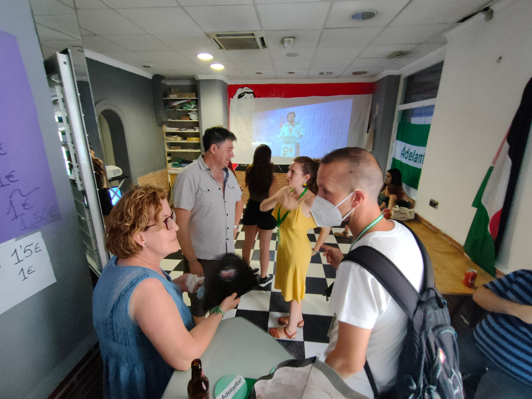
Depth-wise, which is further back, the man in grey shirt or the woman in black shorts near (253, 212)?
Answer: The woman in black shorts.
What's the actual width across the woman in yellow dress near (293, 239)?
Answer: About 37 cm across.
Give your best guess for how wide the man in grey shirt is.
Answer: Best guess: 52 cm.
